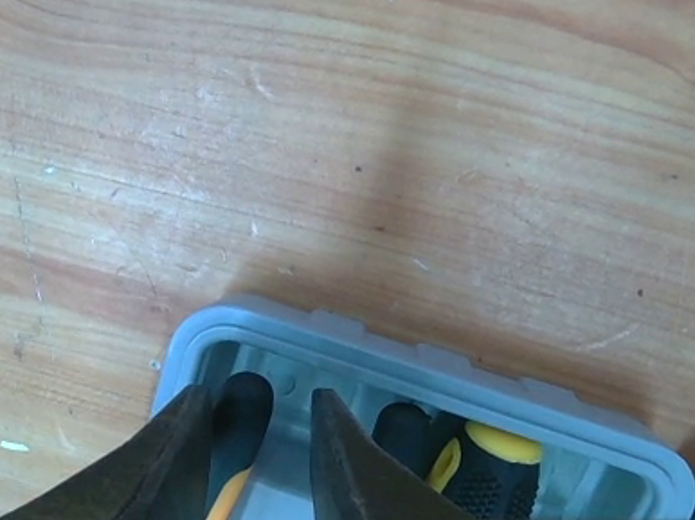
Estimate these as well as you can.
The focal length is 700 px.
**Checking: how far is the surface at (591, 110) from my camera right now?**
Around 16 centimetres.

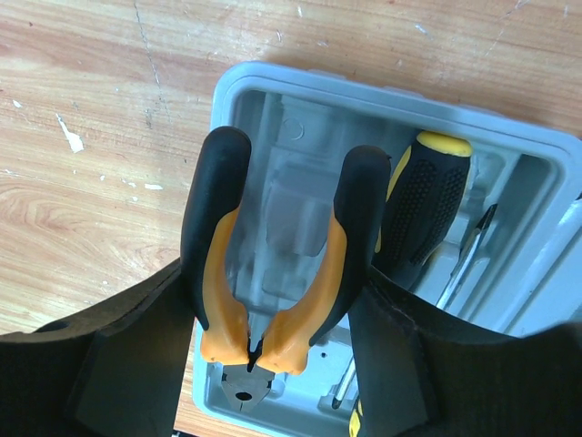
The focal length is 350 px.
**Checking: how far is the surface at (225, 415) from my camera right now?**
Around 20 centimetres.

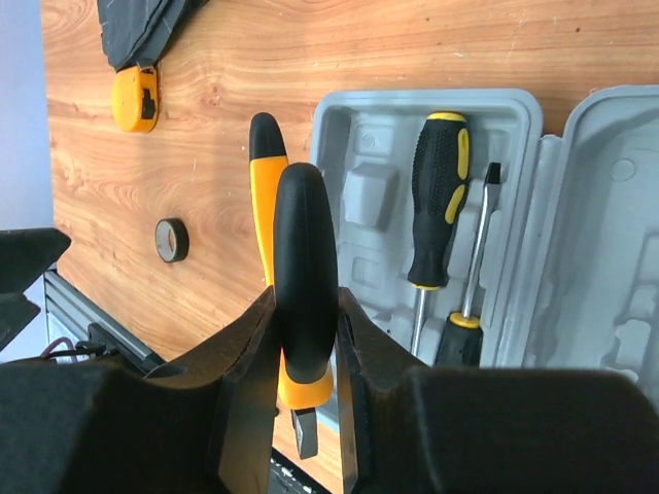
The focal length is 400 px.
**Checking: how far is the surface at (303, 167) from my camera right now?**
Around 10 centimetres.

